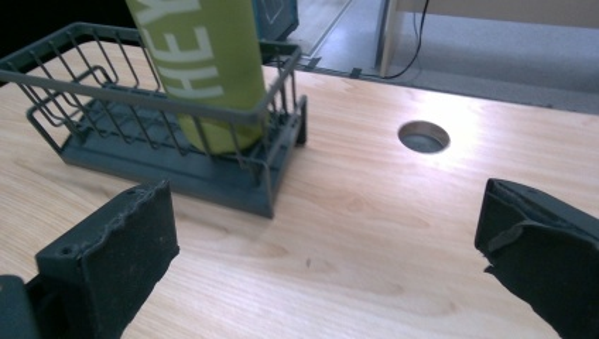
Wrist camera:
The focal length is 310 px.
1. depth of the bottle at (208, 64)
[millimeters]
177 millimeters
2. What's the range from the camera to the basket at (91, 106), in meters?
0.314 meters
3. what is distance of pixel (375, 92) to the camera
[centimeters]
36.3 centimeters
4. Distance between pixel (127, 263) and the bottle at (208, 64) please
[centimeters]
13.8 centimeters
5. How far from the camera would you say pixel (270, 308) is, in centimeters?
20.2 centimeters
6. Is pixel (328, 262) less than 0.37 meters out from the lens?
Yes
